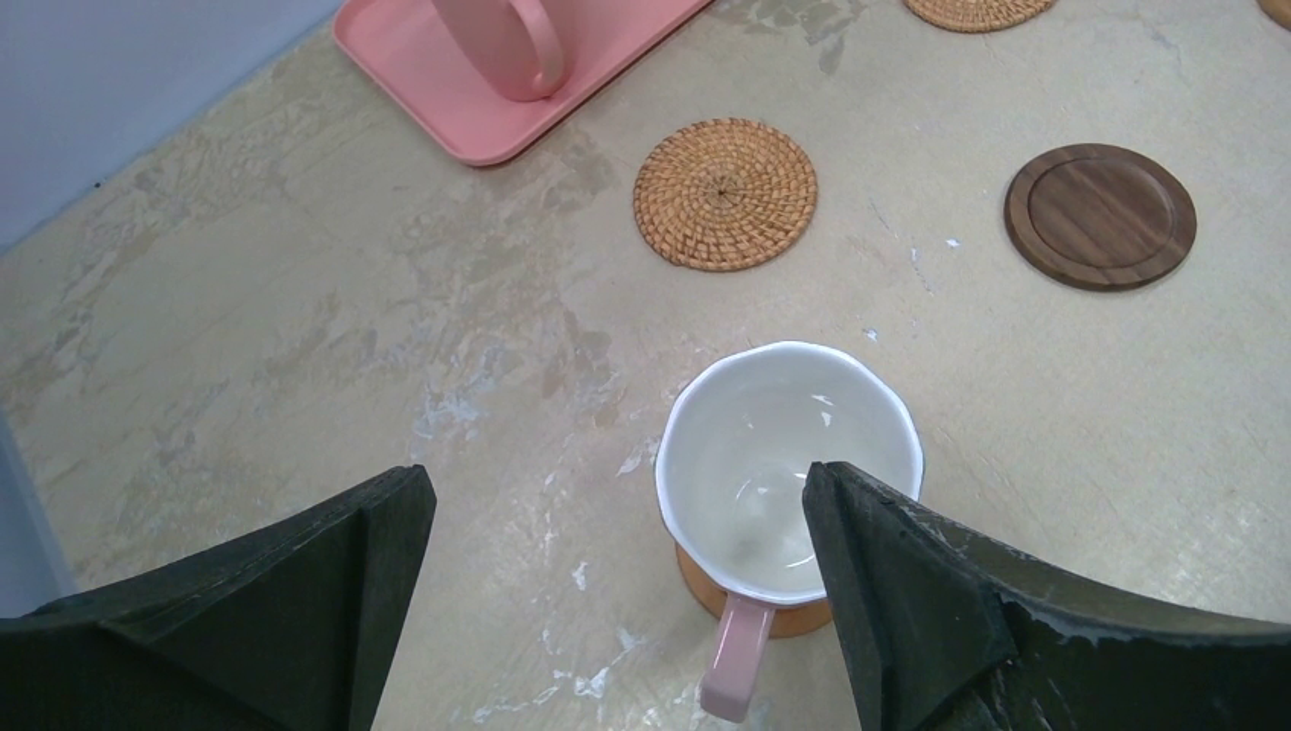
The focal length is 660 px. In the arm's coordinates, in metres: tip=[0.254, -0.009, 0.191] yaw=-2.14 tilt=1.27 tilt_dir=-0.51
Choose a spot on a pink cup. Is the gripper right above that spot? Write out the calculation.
Pink cup: at (786, 407)
Spot straight below the gripper: (666, 533)
Error right in the image ≈ 0.040 m
Error up in the image ≈ 0.046 m
Image right, in the arm's axes = (cos(yaw), sin(yaw)) = (cos(-2.14), sin(-2.14)) = (-0.539, -0.842)
Image up, in the arm's axes = (-sin(yaw), cos(yaw)) = (0.842, -0.539)
Move = error right × image right + error up × image up = 0.040 × (-0.539, -0.842) + 0.046 × (0.842, -0.539) = (0.017, -0.058) m
Target = tip + move = (0.254, -0.009) + (0.017, -0.058) = (0.271, -0.067) m
Length of the move = √(0.017² + (-0.058)²) = 0.060 m
Lined up (within 0.02 m)? 0.060 ≥ 0.02, so no
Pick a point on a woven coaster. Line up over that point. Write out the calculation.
Woven coaster: at (723, 194)
Spot straight below the gripper: (666, 533)
Error right in the image ≈ 0.018 m
Error up in the image ≈ 0.215 m
Image right, in the arm's axes = (cos(yaw), sin(yaw)) = (cos(-2.14), sin(-2.14)) = (-0.539, -0.842)
Image up, in the arm's axes = (-sin(yaw), cos(yaw)) = (0.842, -0.539)
Move = error right × image right + error up × image up = 0.018 × (-0.539, -0.842) + 0.215 × (0.842, -0.539) = (0.171, -0.131) m
Target = tip + move = (0.254, -0.009) + (0.171, -0.131) = (0.425, -0.140) m
Length of the move = √(0.171² + (-0.131)²) = 0.215 m
Lined up before moving (within 0.02 m)? 0.215 ≥ 0.02, so no
